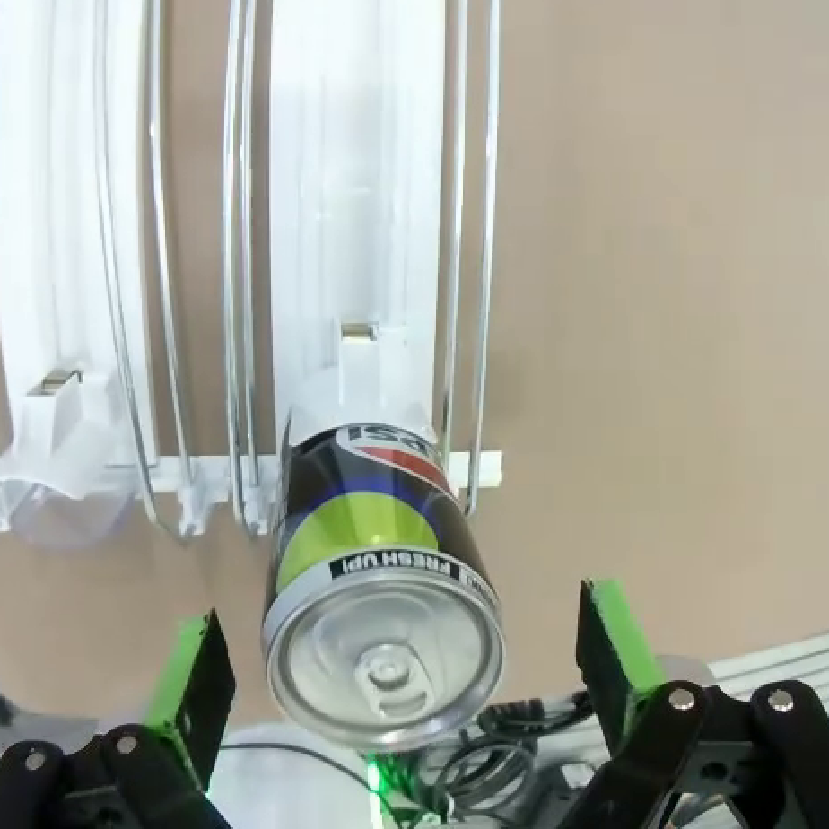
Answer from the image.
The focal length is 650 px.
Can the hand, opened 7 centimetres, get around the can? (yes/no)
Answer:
yes
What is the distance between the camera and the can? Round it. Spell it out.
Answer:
fourteen centimetres
